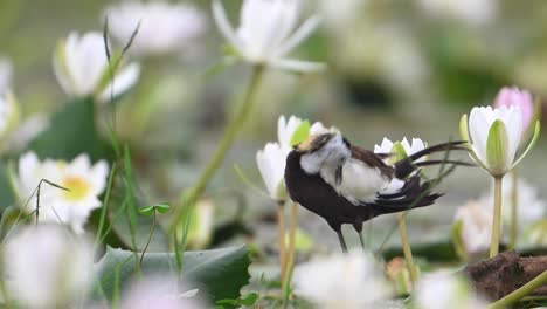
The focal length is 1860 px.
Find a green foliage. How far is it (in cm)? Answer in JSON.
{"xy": [194, 270], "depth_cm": 213.7}
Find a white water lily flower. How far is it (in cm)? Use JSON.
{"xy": [60, 198], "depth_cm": 251.2}
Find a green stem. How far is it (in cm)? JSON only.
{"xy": [224, 142], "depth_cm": 277.3}
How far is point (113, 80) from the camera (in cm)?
278.8
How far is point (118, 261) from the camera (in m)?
2.121
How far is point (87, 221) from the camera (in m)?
2.529
